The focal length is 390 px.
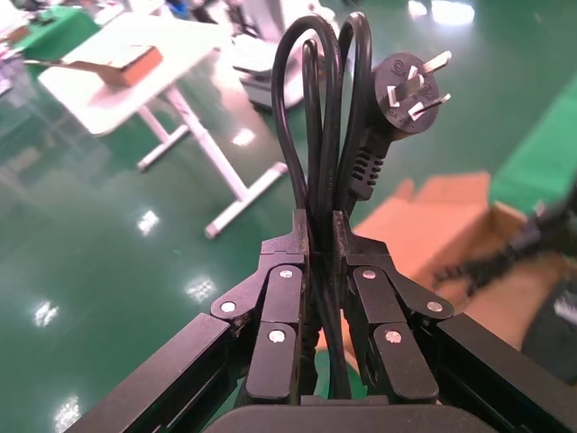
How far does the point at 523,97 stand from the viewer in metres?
1.59

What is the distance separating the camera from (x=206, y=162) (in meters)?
2.11

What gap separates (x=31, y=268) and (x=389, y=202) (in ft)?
6.98

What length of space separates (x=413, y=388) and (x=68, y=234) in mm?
2424

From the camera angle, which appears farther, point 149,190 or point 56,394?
point 149,190

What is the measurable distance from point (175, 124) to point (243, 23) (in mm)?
757

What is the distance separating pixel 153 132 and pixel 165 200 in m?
0.72

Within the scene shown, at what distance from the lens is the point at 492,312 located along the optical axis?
0.41 m

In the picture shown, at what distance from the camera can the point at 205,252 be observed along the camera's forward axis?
170.3 cm

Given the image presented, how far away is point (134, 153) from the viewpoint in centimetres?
246.5

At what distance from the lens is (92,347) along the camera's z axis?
1.60 metres

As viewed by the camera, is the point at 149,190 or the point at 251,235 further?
the point at 149,190

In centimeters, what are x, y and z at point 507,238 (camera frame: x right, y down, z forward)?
(25.2, 2.5, 44.3)

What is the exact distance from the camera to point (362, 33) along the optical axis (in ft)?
0.50

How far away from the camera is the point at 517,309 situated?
15.82 inches

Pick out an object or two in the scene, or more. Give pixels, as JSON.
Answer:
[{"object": "looped power cord", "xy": [325, 116]}]

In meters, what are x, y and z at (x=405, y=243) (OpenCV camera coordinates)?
(0.149, 0.034, 0.497)

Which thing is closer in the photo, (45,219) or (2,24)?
(45,219)
